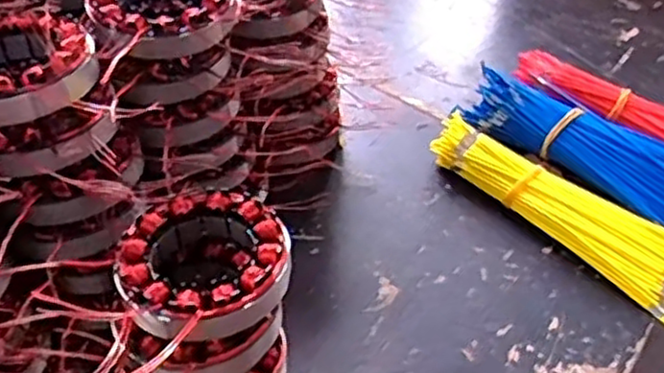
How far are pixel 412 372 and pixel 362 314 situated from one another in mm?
58

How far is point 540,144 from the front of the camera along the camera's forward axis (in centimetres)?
60.0

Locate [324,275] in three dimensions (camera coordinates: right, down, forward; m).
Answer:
(-0.005, 0.066, 0.522)

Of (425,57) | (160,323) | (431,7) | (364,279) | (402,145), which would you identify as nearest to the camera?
(160,323)

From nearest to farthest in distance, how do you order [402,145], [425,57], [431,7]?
[402,145]
[425,57]
[431,7]

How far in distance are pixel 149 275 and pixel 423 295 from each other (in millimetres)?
218

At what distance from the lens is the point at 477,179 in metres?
0.573

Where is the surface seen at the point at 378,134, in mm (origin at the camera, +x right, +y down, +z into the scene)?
(42, -47, 633)

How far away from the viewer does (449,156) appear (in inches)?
22.86

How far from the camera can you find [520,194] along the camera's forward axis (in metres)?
0.553

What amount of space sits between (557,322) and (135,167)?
301mm

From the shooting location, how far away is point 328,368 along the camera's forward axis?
0.461 meters

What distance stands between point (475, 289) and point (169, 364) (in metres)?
0.240

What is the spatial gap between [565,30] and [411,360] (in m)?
0.480

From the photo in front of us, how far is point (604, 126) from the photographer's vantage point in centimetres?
58.8

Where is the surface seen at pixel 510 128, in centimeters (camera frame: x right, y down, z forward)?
(15.8, -5.1, 61.2)

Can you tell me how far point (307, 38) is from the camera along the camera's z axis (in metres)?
0.513

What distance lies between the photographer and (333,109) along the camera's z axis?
1.907 feet

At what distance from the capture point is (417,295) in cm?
50.5

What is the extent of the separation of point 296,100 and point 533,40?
339 mm

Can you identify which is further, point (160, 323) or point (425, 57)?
point (425, 57)

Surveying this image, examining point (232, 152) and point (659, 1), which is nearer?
point (232, 152)

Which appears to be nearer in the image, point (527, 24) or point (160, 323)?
point (160, 323)
